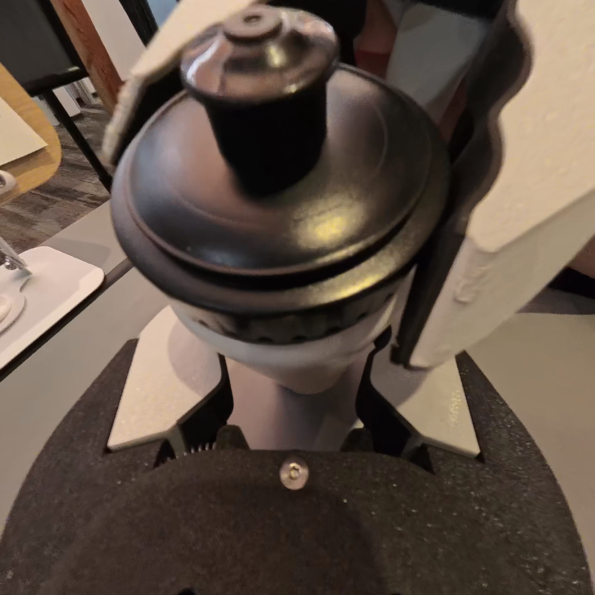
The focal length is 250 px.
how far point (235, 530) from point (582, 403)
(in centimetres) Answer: About 29.1 cm
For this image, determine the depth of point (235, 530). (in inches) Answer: About 1.6 in
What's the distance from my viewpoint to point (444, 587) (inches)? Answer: About 1.5 in
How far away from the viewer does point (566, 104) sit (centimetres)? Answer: About 3.9 cm
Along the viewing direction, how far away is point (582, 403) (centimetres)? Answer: About 20.0 cm
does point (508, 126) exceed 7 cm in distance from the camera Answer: No
